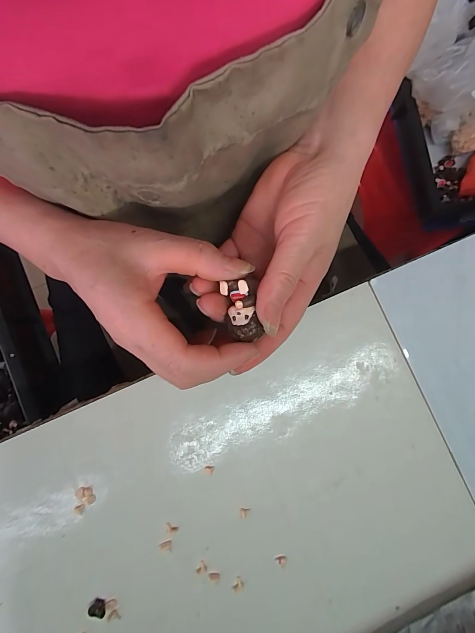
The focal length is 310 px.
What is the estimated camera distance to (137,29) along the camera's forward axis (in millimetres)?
132

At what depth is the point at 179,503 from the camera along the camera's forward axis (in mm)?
231

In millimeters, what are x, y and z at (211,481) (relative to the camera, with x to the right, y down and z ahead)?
(-19, 123, 234)

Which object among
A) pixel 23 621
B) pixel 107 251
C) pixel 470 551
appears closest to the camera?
pixel 107 251

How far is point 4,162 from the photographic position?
0.17m

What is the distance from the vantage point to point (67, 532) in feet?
0.73

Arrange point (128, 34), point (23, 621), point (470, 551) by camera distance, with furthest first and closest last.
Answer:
point (470, 551) > point (23, 621) > point (128, 34)

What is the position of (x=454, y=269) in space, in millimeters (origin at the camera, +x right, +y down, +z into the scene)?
(181, -39, 262)

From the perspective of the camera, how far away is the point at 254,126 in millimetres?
170

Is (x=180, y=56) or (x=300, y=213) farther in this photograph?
(x=300, y=213)

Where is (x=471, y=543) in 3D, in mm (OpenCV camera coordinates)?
(179, 174, 241)

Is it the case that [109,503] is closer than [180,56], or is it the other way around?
[180,56]

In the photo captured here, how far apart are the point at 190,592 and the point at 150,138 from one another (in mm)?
287

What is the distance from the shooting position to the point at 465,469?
0.805ft

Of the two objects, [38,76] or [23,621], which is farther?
[23,621]

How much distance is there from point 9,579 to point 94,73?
315 mm

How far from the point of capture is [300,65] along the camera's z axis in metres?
0.14

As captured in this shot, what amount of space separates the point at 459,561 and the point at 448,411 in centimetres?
11.2

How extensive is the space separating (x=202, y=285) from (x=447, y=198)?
1.640 feet

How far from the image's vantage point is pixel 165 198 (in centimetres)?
19.4

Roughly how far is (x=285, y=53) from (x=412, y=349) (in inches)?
8.62

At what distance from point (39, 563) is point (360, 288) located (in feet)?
1.02

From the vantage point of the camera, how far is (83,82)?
14.2 centimetres
